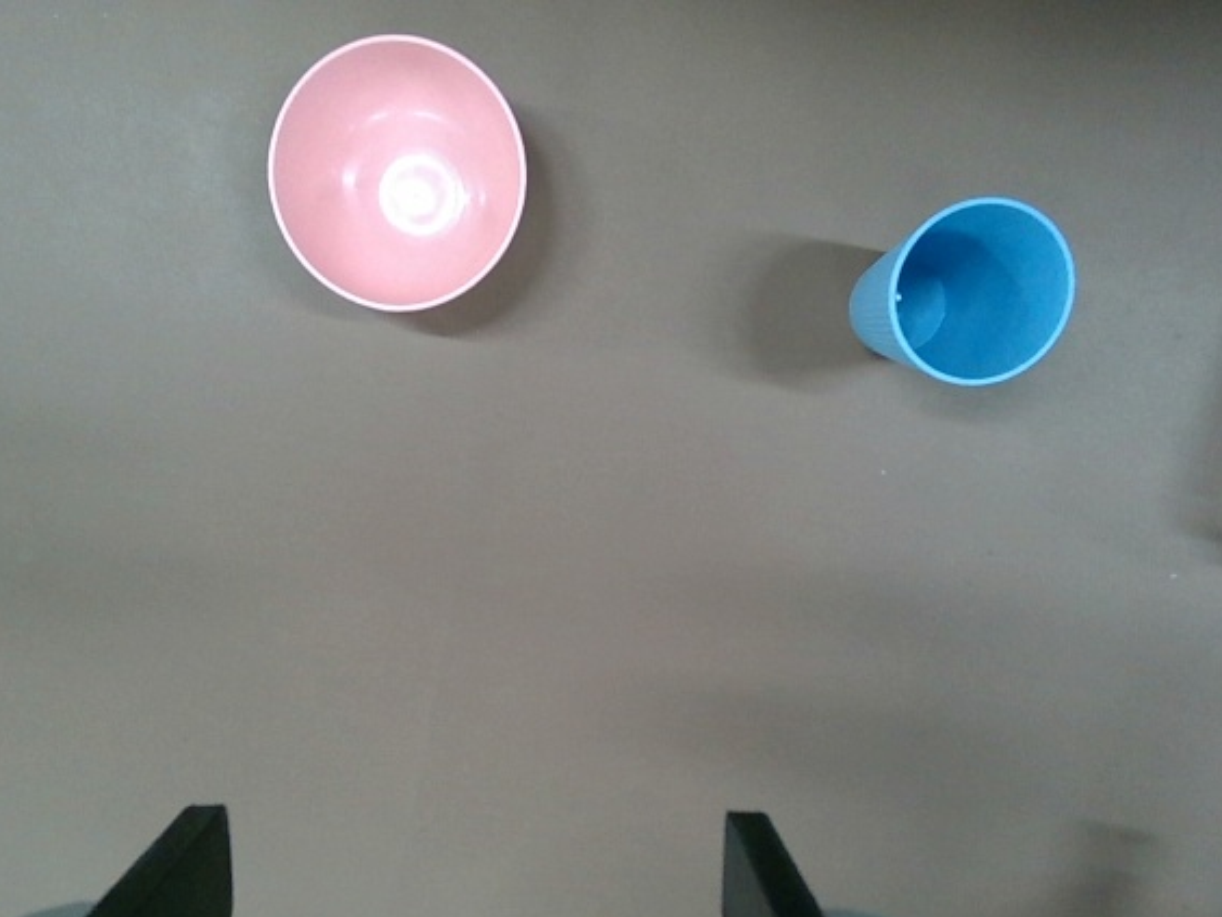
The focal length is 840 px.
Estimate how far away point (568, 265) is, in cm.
48.9
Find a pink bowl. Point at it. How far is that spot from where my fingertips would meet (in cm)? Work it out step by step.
Where the fingertips would meet: pixel (485, 829), depth ≈ 16.4 cm
Pink bowl: pixel (397, 152), depth ≈ 47.8 cm
Ahead = object depth − fingertip depth = 47.8 − 16.4 = 31.4 cm
Right of the fingertips ≈ -7.1 cm
Down from the fingertips ≈ -27.2 cm
Total distance = √(ahead² + right² + down²) = √(31.4² + (-7.1)² + (-27.2)²) = 42.1 cm
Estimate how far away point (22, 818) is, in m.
0.576
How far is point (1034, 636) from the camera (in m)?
0.512
